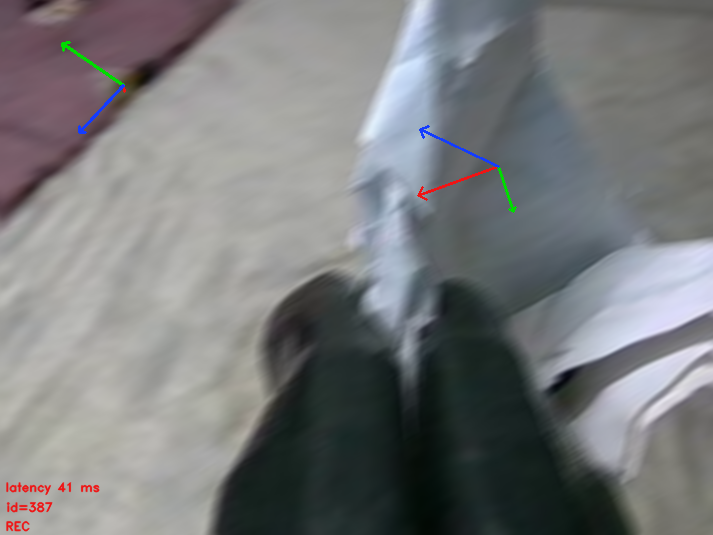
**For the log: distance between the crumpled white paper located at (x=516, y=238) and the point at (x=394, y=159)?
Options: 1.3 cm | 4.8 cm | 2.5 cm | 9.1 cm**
4.8 cm

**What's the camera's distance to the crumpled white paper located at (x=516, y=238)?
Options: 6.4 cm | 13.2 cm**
13.2 cm

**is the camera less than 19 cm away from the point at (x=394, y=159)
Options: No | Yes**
Yes

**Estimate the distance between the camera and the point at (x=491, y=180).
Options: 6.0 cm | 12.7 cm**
12.7 cm

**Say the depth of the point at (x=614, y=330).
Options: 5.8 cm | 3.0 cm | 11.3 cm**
11.3 cm

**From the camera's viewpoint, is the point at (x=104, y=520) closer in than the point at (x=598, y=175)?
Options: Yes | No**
No

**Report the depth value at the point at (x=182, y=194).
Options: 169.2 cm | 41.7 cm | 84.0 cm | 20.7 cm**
84.0 cm

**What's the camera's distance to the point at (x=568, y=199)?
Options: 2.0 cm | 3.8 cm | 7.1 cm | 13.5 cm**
13.5 cm

